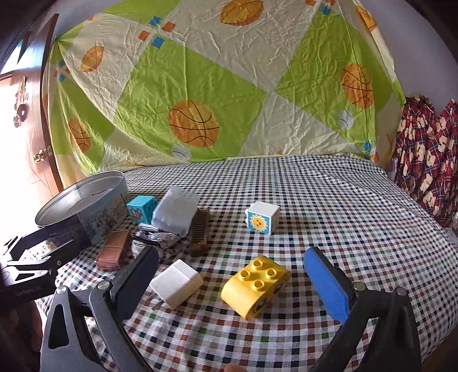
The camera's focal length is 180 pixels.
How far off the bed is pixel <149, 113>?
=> ~19.5 centimeters.
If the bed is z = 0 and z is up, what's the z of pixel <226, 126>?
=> ~11.4 centimeters.
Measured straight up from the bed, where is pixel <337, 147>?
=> ~4.7 centimeters.
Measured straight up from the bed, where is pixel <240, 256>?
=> ~0.0 centimeters.
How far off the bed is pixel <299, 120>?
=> ~12.5 centimeters.
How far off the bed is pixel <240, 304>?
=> ~2.8 centimeters.
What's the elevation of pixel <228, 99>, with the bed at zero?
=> ~19.6 centimeters.
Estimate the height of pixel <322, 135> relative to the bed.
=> ~8.4 centimeters.
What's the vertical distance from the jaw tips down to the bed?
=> ~6.9 centimeters.
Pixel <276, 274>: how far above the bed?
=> ~4.0 centimeters.
